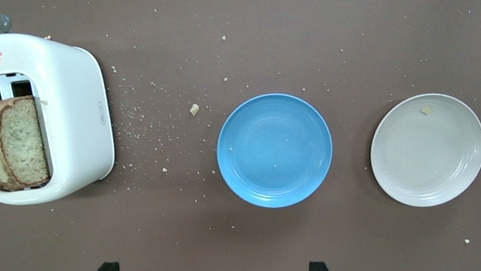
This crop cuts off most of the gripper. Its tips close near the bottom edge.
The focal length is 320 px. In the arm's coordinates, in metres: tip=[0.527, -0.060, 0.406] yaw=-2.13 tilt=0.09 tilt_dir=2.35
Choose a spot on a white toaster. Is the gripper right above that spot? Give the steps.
White toaster: at (11, 65)
Where the gripper would land: (234, 143)
Gap right in the image ≈ -0.273 m
Gap up in the image ≈ 0.129 m
Image right, in the arm's axes = (cos(yaw), sin(yaw)) = (cos(-2.13), sin(-2.13)) = (-0.531, -0.848)
Image up, in the arm's axes = (-sin(yaw), cos(yaw)) = (0.848, -0.531)
Move = gap right * image right + gap up * image up = -0.273 * (-0.531, -0.848) + 0.129 * (0.848, -0.531) = (0.254, 0.163) m
Target = tip + move = (0.527, -0.060) + (0.254, 0.163) = (0.781, 0.103) m
Distance to move = sqrt(0.254^2 + 0.163^2) = 0.302 m
Lined up (within 0.02 m)? 0.302 >= 0.02, so no
